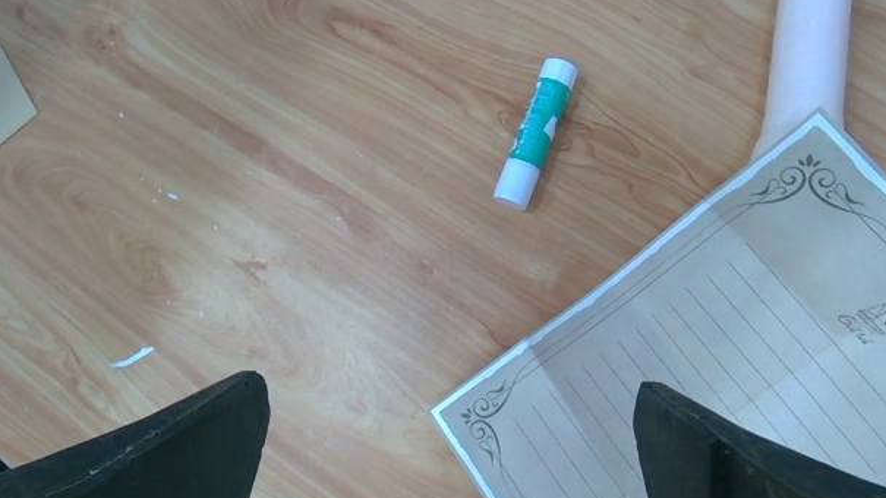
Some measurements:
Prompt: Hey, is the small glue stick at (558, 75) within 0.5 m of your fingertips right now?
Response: Yep.

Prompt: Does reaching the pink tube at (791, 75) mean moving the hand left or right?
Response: right

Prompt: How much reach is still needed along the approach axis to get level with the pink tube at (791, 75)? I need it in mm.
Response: 202

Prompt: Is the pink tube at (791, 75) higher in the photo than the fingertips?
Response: Yep.

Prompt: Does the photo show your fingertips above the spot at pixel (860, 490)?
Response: Yep.

